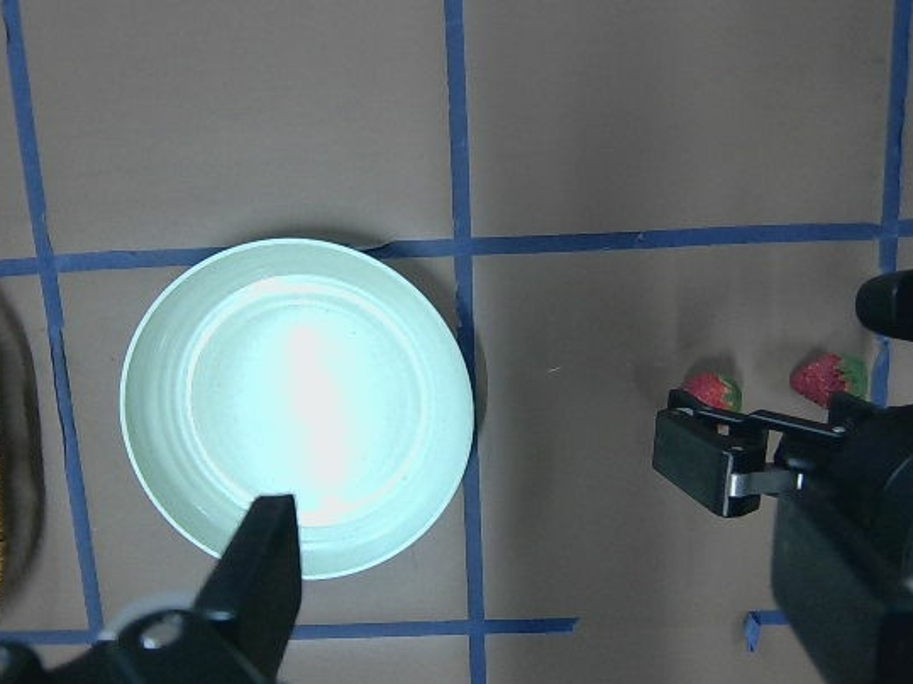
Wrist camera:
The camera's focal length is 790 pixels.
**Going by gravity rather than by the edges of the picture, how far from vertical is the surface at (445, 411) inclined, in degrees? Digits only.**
63

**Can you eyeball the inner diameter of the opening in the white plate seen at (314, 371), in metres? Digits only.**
0.184

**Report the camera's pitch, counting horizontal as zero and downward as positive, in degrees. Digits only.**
77

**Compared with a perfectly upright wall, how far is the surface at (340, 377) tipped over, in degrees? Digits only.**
89

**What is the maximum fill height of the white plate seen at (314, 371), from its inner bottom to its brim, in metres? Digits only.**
0.019

